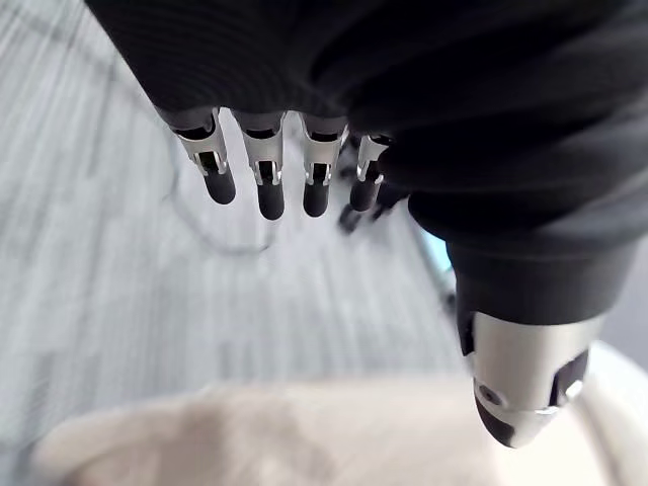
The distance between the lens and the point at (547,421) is 6 cm.
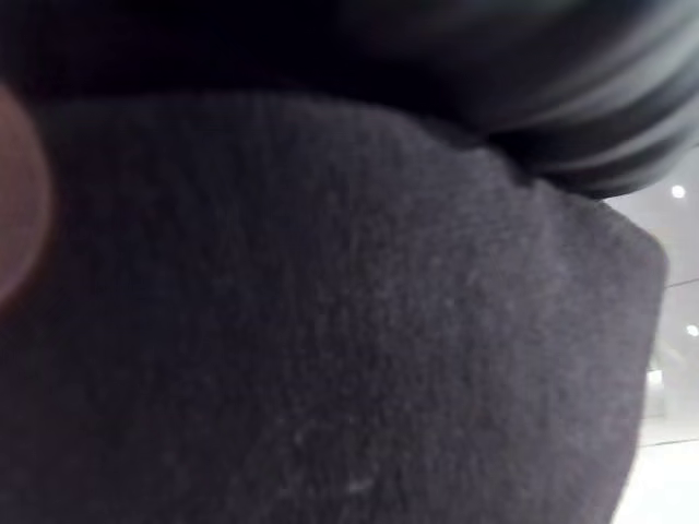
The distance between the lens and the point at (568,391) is 7 cm.
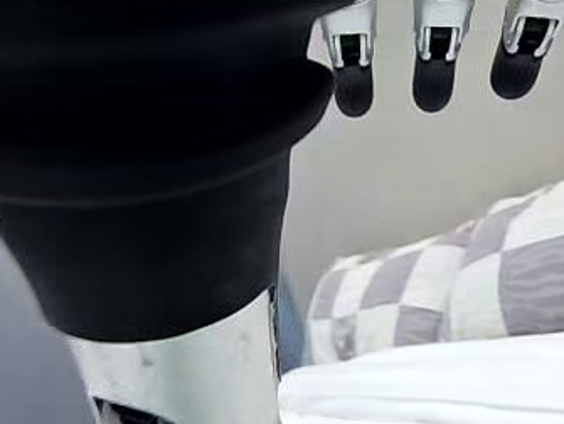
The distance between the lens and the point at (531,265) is 62 cm.
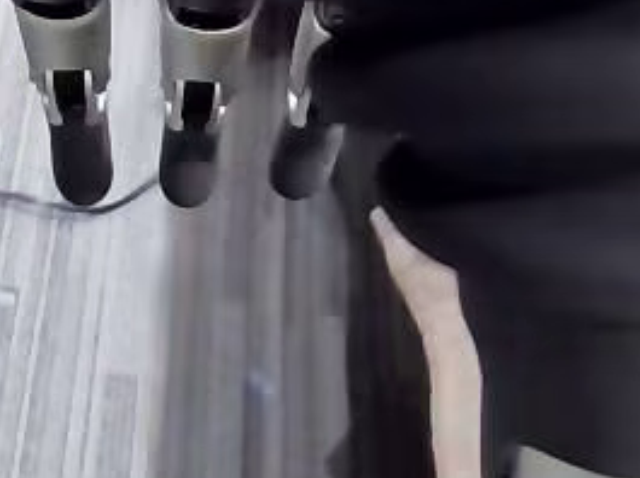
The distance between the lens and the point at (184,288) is 63 cm.
